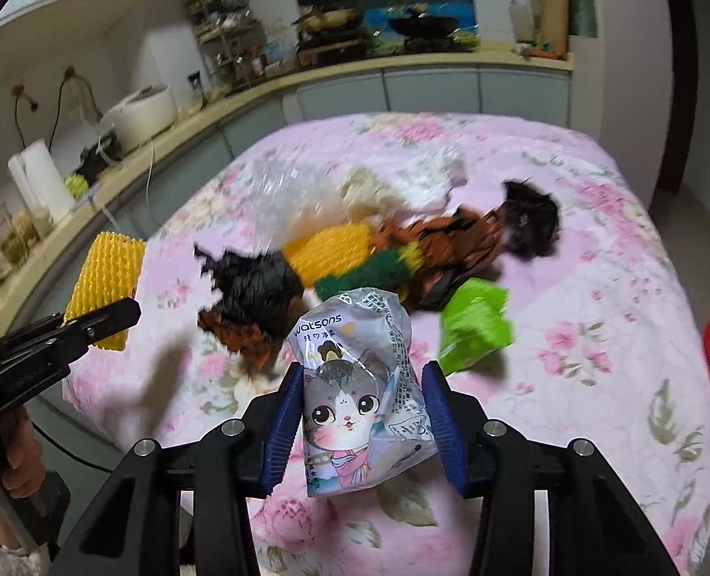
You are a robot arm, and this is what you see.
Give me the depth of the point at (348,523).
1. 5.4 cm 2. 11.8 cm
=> 2
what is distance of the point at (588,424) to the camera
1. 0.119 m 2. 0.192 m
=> 1
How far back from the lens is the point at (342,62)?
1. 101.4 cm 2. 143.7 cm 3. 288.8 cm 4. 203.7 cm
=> 1
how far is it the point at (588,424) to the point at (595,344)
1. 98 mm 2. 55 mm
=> 2
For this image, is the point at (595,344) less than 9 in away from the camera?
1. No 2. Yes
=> 2
